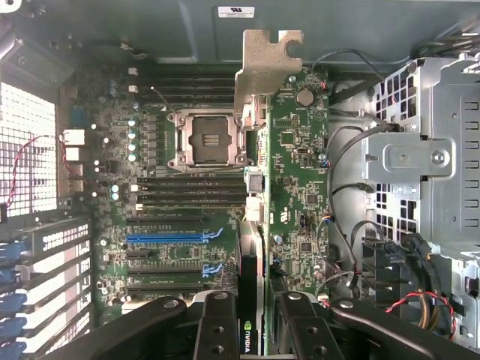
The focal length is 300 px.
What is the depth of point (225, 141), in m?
0.352
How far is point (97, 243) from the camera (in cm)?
35.3
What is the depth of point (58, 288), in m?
0.282
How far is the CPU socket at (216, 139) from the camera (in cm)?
35.7
